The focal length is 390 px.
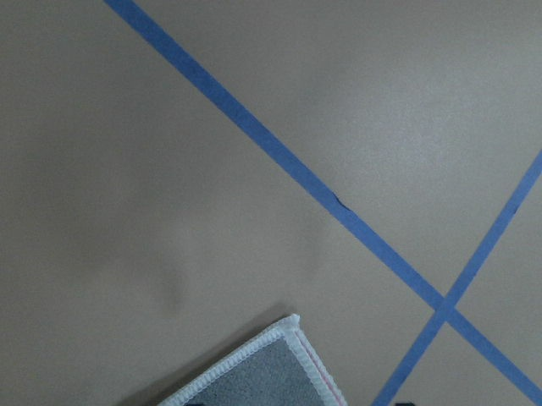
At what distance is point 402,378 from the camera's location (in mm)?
238

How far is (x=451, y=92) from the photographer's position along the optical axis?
247 mm

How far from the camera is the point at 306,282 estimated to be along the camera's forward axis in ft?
0.723

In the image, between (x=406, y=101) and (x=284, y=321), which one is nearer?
(x=284, y=321)

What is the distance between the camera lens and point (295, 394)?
0.217 m

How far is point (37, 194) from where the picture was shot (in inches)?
7.24

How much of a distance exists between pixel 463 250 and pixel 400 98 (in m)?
0.104

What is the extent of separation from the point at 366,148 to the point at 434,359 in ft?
0.454

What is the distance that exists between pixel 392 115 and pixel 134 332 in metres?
0.188

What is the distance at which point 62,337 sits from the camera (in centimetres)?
18.7

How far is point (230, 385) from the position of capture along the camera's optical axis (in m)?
0.207

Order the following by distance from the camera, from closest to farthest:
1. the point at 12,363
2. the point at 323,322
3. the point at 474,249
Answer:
1. the point at 12,363
2. the point at 323,322
3. the point at 474,249

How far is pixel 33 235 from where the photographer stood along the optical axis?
0.184m

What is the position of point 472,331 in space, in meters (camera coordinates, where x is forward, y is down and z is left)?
(0.252, 0.082, -0.130)

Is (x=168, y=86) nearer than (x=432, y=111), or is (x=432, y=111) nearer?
(x=168, y=86)

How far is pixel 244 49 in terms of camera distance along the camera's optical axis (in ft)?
0.689

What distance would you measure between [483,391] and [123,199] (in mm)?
253

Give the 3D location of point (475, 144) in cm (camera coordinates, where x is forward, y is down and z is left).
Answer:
(25.2, -3.9, -13.1)

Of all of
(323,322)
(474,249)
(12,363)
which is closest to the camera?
(12,363)

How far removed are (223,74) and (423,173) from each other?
0.435 feet

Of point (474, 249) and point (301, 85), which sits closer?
point (301, 85)

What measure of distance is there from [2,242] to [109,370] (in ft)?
0.260

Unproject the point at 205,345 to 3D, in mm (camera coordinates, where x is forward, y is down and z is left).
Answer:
(206, 74, 34)
